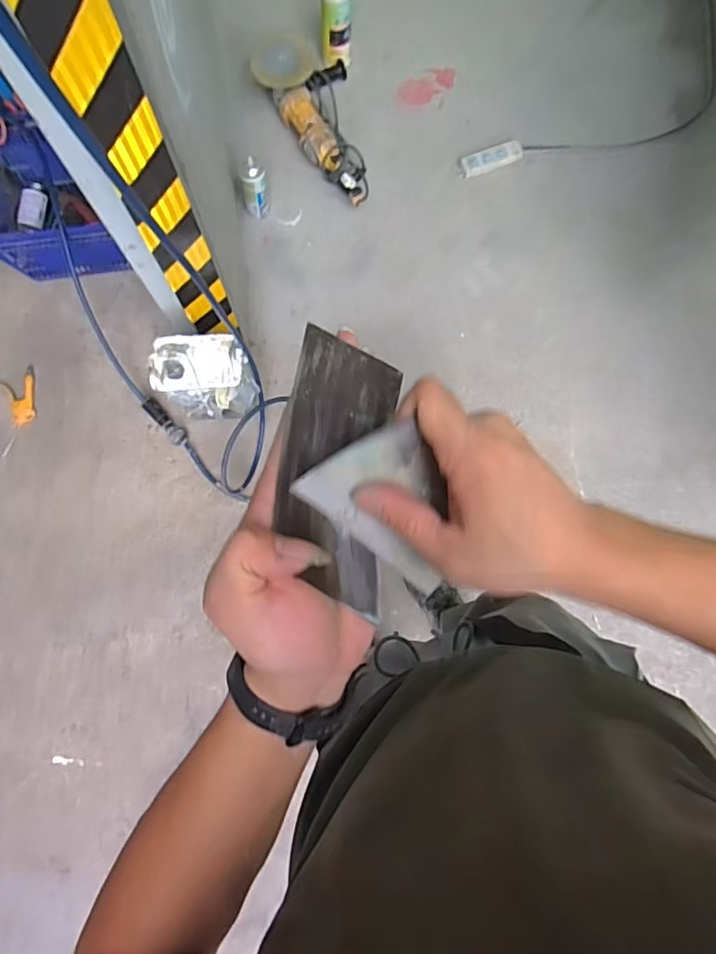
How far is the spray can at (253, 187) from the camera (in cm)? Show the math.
Opposite edges: (248, 156), (260, 219)
Real size: about 17.0 cm
Apparent size = sqrt((260 - 248)^2 + (219 - 156)^2) = 64 px
Focal length: about 550 px
Distance from the camera = focal length * real size / apparent size = 550 * 17.0 / 64 = 146.1 cm
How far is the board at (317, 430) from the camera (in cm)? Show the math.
Opposite edges: (349, 343), (325, 595)
Real size: about 13.4 cm
Apparent size = sqrt((349 - 325)^2 + (595 - 343)^2) = 253 px
Distance from the camera = focal length * real size / apparent size = 550 * 13.4 / 253 = 29.1 cm
